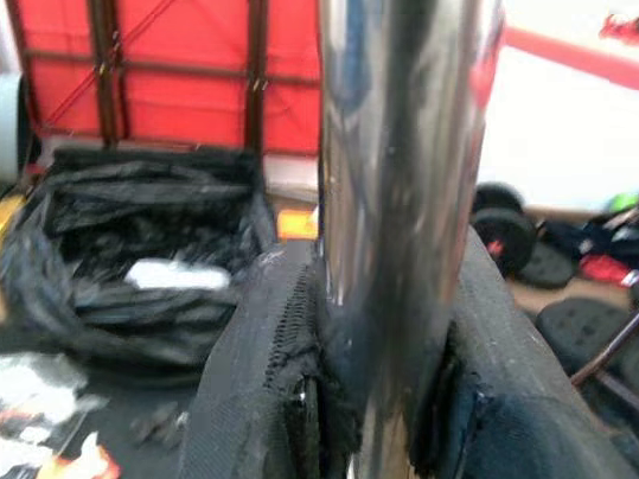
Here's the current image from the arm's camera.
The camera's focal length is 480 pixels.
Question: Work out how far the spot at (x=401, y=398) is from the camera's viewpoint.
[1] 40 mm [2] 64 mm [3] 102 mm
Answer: 2

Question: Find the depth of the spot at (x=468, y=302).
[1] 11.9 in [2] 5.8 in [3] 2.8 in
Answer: 3

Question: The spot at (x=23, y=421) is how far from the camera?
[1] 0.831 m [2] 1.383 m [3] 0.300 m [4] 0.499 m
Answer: 1

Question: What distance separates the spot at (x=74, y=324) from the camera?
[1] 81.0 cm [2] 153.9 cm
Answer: 1

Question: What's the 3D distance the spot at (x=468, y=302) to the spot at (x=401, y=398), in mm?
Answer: 17 mm

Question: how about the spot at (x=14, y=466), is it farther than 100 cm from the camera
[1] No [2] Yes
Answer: 1

